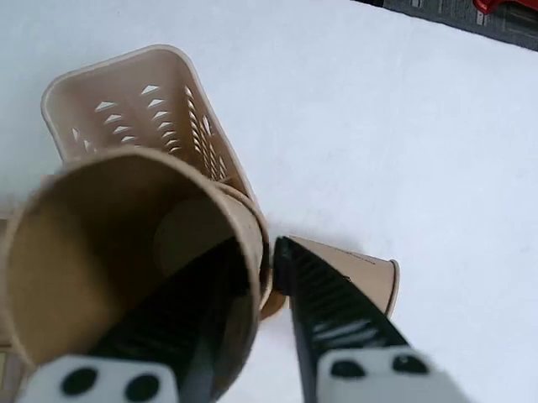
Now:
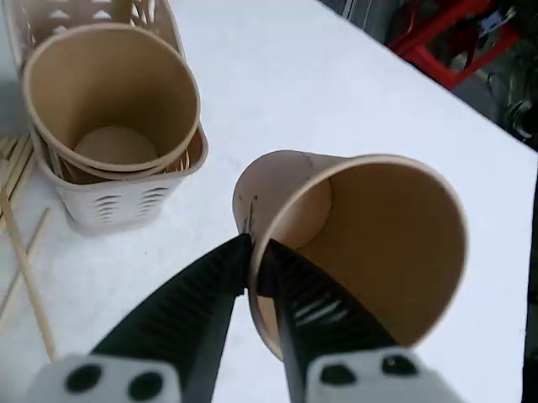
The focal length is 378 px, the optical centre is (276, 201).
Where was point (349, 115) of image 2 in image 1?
[450, 133]
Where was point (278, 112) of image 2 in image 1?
[364, 154]
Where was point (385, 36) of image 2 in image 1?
out of view
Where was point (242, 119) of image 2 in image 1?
[326, 172]
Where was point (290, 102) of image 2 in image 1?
[376, 137]
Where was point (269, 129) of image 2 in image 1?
[357, 176]
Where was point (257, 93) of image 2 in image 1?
[338, 138]
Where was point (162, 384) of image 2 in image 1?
on the gripper
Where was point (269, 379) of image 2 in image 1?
out of view
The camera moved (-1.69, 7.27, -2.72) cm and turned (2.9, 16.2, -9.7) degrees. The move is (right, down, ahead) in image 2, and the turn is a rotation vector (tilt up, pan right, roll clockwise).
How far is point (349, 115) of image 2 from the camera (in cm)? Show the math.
In image 1: (450, 133)
Lens distortion: small
With the camera's turn undone = (450, 133) rotated by (-2.9, -16.2, 9.7) degrees = (339, 176)
Parallax in y = 176 - 115 = 61 px
Pixels from centre = 176 - 201 = -25 px
Depth = (focal length · move down - pixels from centre · move ahead) / parallax = (378 · 7.27 - (-25) · (-2.72)) / 61 = (2748.06 - 68) / 61 = 2680.06 / 61 = 43.9 cm
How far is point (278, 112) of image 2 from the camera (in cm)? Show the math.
In image 1: (364, 154)
Lens distortion: small
With the camera's turn undone = (364, 154) rotated by (-2.9, -16.2, 9.7) degrees = (261, 180)
Parallax in y = 180 - 112 = 68 px
Pixels from centre = 180 - 201 = -21 px
Depth = (focal length · move down - pixels from centre · move ahead) / parallax = (378 · 7.27 - (-21) · (-2.72)) / 68 = (2748.06 - 57.12) / 68 = 2690.94 / 68 = 39.6 cm
